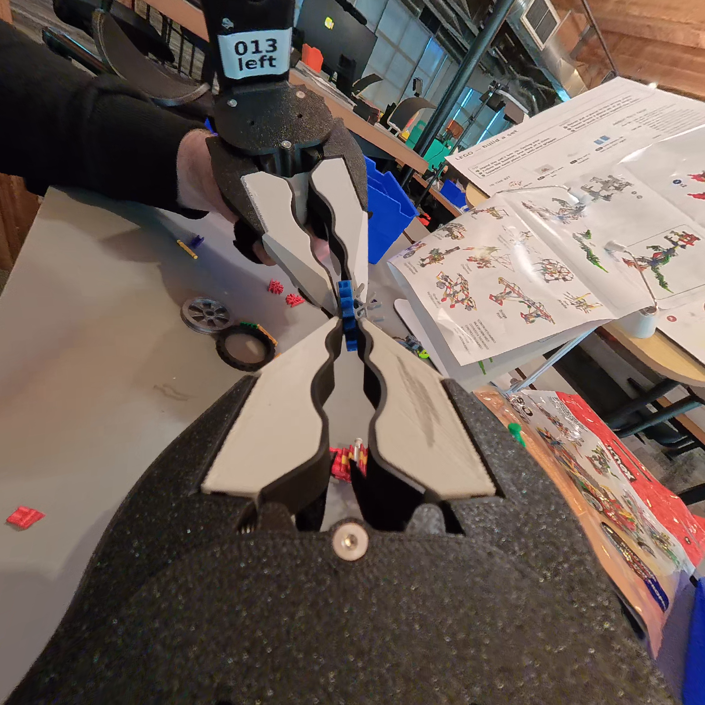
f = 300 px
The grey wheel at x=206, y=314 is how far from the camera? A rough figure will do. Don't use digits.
twenty-four centimetres
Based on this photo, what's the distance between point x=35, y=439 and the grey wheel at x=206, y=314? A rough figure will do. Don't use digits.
twelve centimetres
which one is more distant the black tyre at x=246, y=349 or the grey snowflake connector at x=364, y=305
the black tyre
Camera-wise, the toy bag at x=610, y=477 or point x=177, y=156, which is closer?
point x=177, y=156
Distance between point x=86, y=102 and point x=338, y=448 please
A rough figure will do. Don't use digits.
thirty-two centimetres
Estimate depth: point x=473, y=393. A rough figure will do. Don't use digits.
thirty-six centimetres
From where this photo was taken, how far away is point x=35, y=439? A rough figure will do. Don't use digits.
fourteen centimetres
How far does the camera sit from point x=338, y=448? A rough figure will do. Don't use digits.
twenty-two centimetres
